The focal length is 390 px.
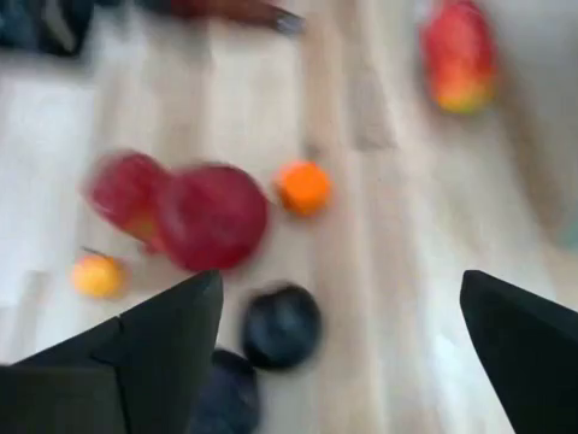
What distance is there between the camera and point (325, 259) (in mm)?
298

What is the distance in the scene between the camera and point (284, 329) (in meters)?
0.24

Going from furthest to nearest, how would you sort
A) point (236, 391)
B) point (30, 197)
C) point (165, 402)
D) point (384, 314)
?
point (30, 197)
point (384, 314)
point (236, 391)
point (165, 402)

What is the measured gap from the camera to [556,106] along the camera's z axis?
342 mm

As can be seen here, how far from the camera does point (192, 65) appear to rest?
397 mm

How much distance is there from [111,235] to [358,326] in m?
0.21

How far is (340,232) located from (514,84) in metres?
0.22

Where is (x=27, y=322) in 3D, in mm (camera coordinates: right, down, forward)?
(-193, 78, 296)

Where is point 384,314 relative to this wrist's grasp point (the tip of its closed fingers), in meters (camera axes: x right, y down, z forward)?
(0.053, 0.050, 0.169)

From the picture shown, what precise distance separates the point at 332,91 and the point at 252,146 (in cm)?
9.5

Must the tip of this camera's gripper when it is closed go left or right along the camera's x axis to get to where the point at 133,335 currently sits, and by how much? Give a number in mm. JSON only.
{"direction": "left", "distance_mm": 42}

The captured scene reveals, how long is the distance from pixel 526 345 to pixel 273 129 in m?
0.30

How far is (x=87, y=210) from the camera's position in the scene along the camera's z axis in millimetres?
334

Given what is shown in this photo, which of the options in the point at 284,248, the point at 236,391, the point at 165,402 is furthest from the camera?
the point at 284,248

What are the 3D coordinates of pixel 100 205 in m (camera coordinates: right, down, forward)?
(-0.132, -0.008, 0.281)

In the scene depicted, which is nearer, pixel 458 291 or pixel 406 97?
pixel 458 291

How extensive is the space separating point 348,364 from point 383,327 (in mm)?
36

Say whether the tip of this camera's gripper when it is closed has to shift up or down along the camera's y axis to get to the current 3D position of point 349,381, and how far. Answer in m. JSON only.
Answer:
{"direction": "down", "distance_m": 0.091}

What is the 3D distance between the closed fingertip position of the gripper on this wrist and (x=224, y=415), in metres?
0.14

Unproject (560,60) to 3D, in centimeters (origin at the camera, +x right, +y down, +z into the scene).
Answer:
(26.2, -15.0, 36.4)

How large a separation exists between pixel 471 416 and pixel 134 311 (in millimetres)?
247

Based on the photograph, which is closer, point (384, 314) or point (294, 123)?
point (384, 314)

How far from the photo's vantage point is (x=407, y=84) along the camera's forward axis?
365 millimetres

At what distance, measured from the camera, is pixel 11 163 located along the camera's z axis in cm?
36.1

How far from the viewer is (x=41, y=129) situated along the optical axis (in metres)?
0.38

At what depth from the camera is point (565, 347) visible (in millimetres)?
67

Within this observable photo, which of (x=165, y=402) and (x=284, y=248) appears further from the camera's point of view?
(x=284, y=248)
